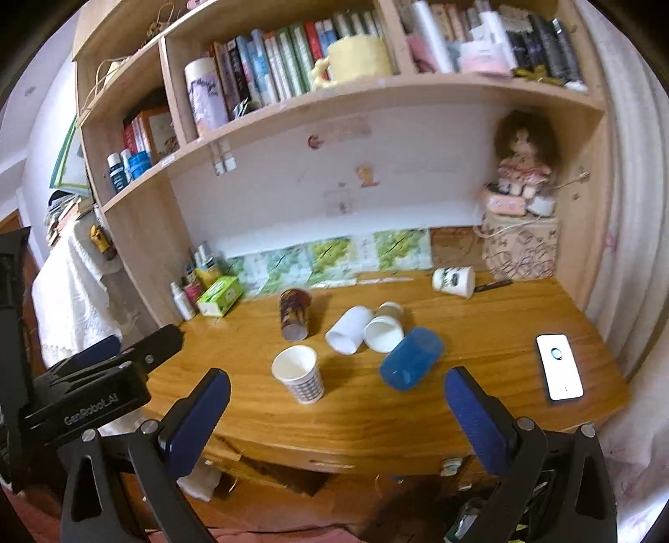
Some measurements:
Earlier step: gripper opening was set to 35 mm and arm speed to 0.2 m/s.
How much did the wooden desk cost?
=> The photo can't show what the desk cost.
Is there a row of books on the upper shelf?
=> Yes, there is.
Estimate the distance from the camera to the spot at (452, 194). Roughly is fine. Answer in a sentence.
=> Along the camera's viewing axis, the spot at (452, 194) is 60 centimetres out.
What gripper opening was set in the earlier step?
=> 35 mm
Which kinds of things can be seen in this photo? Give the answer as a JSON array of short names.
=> ["desk", "shelves", "books", "cups", "doll", "phone", "curtain", "gripper"]
